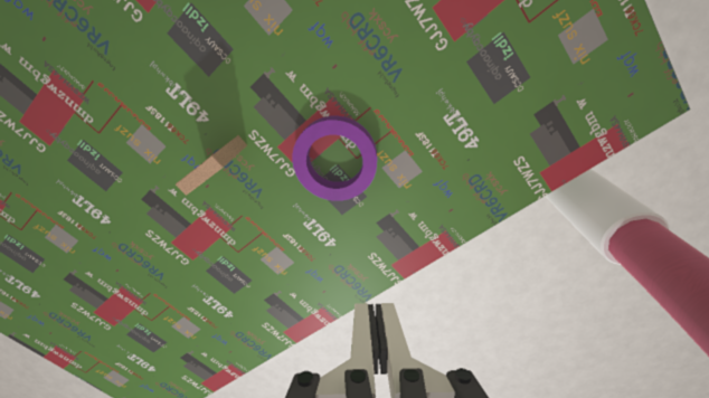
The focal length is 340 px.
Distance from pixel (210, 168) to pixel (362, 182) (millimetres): 191
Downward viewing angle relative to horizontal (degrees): 63
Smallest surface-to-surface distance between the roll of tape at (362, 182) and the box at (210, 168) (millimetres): 68
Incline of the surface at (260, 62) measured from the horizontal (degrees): 0
